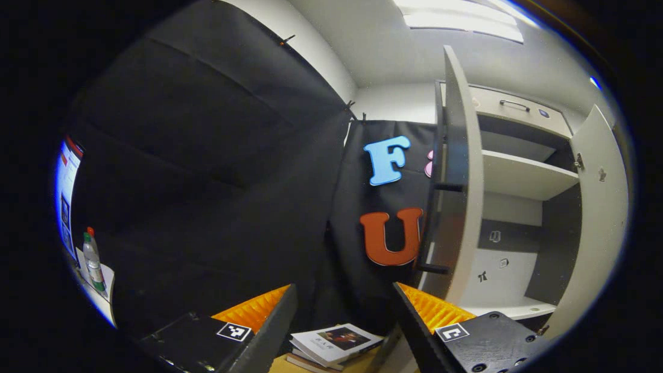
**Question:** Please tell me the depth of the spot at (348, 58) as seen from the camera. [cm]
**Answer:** 168.9 centimetres

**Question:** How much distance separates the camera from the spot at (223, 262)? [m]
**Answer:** 0.568 metres

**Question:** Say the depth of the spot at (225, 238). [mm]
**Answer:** 588 millimetres

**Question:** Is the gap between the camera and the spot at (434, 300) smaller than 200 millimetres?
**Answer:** yep

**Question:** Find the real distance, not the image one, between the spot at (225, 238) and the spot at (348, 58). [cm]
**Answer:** 219.2 centimetres

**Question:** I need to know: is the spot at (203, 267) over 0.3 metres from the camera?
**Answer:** yep

